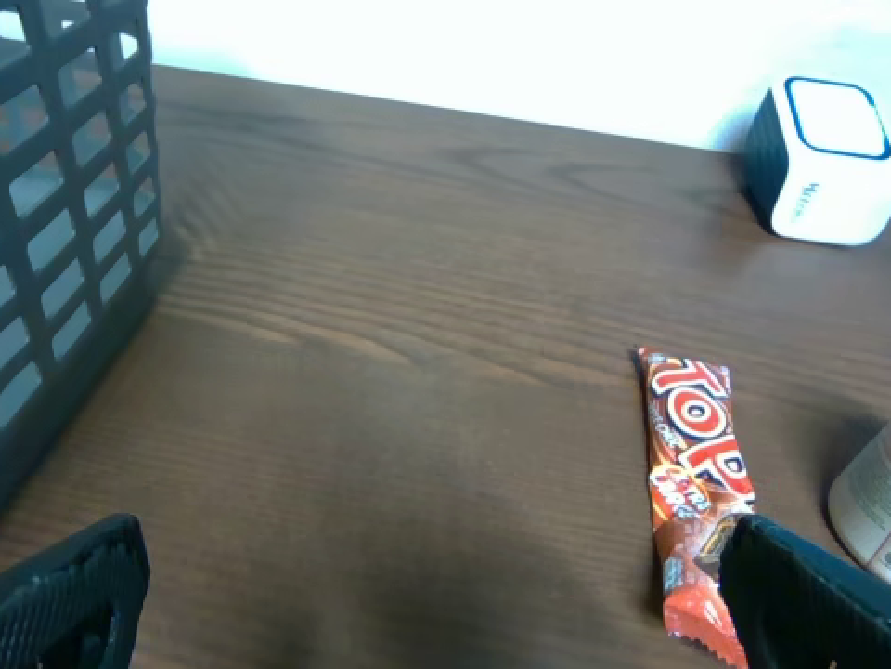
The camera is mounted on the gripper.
Along the approach vector, what's the offset from the TCP to the red-orange snack packet?

142 mm in the pointing direction.

How big is the sideways gap from the hand to the red-orange snack packet, and which way?

Around 121 mm right.

